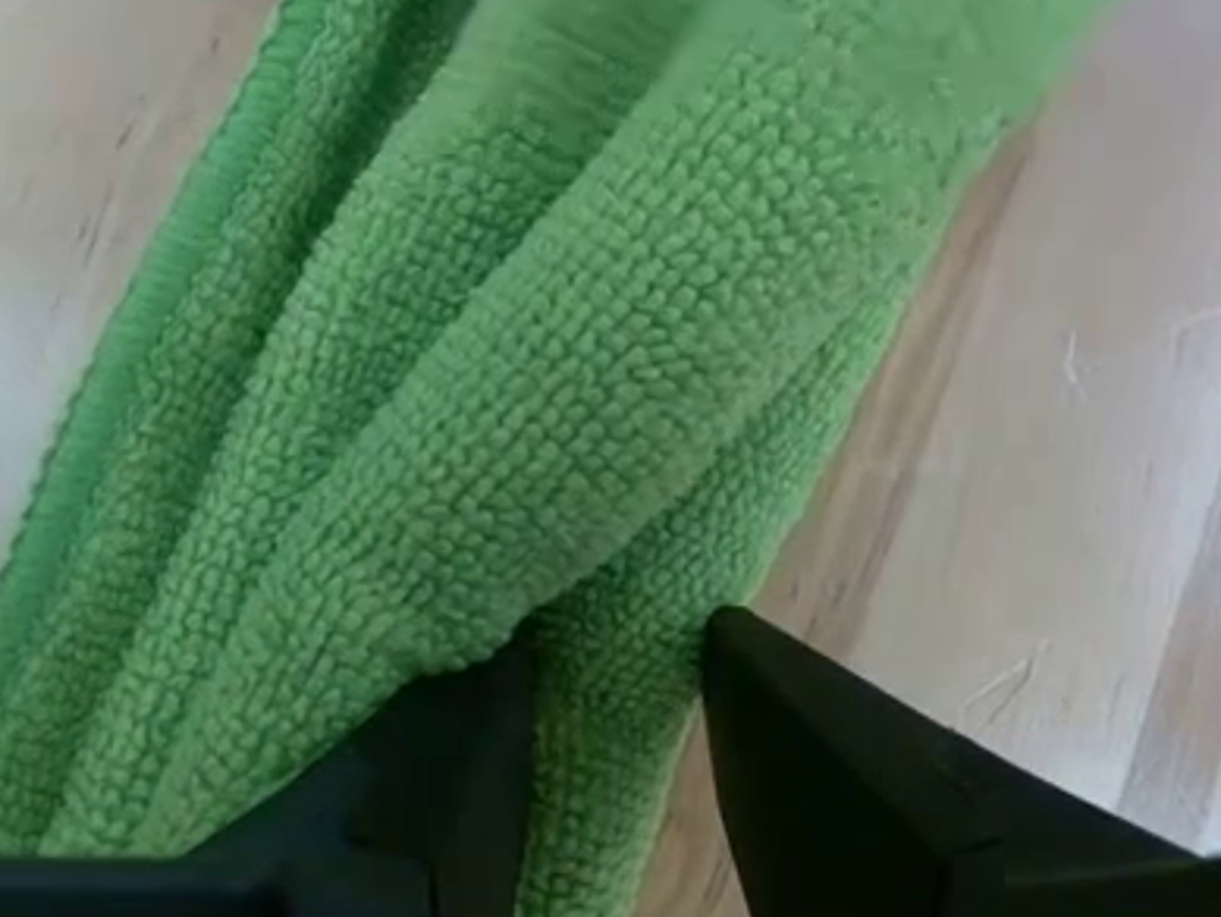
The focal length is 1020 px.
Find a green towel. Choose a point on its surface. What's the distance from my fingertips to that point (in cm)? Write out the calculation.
Where the fingertips would meet: at (605, 656), depth: about 11.0 cm
Green towel: at (497, 331), depth: about 8.6 cm
Ahead = object depth - fingertip depth = 8.6 - 11.0 = -2.4 cm
Right of the fingertips: about -1.1 cm
Down from the fingertips: about -3.1 cm
Distance = sqrt(ahead^2 + right^2 + down^2) = sqrt((-2.4)^2 + (-1.1)^2 + (-3.1)^2) = 4.1 cm
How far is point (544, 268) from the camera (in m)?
0.086
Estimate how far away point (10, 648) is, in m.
0.097
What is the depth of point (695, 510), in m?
0.102
